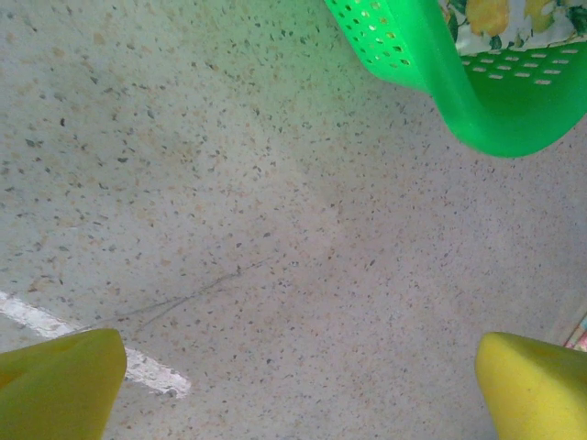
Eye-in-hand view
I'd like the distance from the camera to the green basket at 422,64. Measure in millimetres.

Around 132 millimetres

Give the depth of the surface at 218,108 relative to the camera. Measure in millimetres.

Around 186 millimetres

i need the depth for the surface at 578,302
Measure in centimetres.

Around 48.6 centimetres

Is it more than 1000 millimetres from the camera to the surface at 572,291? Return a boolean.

False

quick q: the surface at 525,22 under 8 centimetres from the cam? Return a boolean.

False

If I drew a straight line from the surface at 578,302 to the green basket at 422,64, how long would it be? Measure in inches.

Around 20.6 inches

